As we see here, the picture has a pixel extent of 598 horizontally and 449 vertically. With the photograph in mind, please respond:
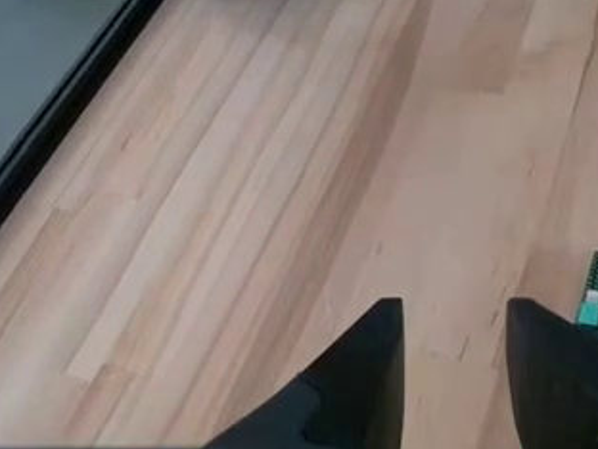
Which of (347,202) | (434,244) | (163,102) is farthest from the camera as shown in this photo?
(163,102)

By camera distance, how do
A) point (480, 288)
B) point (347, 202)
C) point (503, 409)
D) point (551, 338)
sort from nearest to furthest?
1. point (551, 338)
2. point (503, 409)
3. point (480, 288)
4. point (347, 202)

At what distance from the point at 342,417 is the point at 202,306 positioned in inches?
13.19

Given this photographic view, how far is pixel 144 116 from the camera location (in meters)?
0.512

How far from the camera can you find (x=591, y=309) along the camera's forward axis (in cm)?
27.5

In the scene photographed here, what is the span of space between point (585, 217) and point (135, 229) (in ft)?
0.972

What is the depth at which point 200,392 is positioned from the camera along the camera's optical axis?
36.2 cm

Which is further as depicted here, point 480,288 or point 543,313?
point 480,288

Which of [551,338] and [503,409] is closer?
[551,338]

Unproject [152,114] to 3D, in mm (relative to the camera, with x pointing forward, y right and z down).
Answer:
(510, -112, -86)

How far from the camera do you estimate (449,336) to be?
31.9 centimetres

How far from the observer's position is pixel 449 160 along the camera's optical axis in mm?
378

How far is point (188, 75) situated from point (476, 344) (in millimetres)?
328

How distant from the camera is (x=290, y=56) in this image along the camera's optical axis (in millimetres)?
487

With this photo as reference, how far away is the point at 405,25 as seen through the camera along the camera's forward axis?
0.458 meters

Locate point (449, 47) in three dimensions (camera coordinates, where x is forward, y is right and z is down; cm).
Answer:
(42.9, 10.7, -12.6)

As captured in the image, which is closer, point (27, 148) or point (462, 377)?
point (462, 377)

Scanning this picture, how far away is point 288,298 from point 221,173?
119mm

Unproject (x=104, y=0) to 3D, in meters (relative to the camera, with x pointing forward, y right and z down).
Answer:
(2.354, -0.684, -0.800)

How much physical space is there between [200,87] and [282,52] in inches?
2.77

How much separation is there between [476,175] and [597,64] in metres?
0.112

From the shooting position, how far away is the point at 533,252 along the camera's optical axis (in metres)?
0.325

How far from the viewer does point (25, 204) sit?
0.509m
